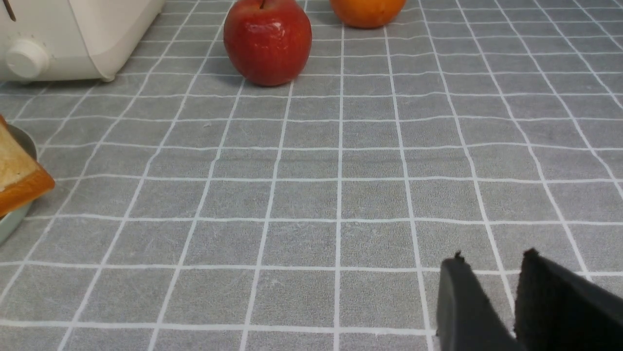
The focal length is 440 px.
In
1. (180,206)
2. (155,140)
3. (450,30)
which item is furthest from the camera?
(450,30)

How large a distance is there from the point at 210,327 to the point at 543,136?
289 mm

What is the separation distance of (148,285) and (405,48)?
1.155ft

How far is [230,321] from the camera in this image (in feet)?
0.799

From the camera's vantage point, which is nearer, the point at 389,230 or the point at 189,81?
the point at 389,230

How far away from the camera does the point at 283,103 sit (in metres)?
0.404

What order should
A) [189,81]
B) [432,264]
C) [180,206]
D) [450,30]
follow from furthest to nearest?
1. [450,30]
2. [189,81]
3. [180,206]
4. [432,264]

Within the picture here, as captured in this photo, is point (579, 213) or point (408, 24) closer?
point (579, 213)

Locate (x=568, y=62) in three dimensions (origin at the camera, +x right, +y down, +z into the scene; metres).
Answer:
(0.246, -0.121, 0.441)

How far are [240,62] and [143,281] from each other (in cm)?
21.9

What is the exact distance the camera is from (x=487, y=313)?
0.086 metres

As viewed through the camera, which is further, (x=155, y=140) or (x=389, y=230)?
(x=155, y=140)

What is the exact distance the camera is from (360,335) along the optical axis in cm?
23.5

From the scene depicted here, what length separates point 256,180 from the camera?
0.328 m

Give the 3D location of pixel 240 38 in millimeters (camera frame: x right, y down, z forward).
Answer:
(-70, -126, 386)

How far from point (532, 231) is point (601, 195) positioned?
0.212ft

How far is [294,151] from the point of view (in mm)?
352

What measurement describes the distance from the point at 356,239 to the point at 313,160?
86 mm

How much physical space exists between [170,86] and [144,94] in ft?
0.083

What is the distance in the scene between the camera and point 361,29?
1.674ft

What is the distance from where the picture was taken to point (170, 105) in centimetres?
40.8

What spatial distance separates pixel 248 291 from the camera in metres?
0.257

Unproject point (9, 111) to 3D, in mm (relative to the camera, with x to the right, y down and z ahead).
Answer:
(-286, -66, 407)
